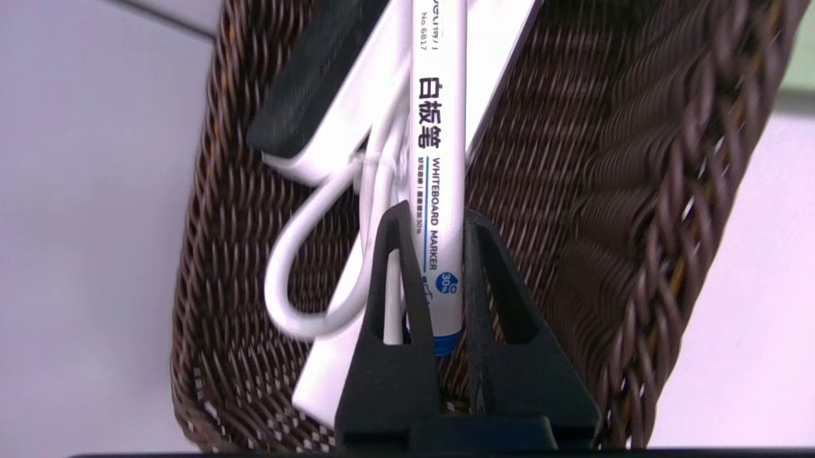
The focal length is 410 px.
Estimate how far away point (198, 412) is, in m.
0.194
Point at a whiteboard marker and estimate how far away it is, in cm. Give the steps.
Location: (440, 159)
Opposite edges: (414, 178), (464, 178)
Size in pixels = 464 − 414 = 50 px
Actual size ≈ 1.5 cm
Depth = focal length × actual size / size in pixels = 410 × 1.5 / 50 = 12.3 cm
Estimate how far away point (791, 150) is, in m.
0.168
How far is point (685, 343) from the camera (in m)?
0.189
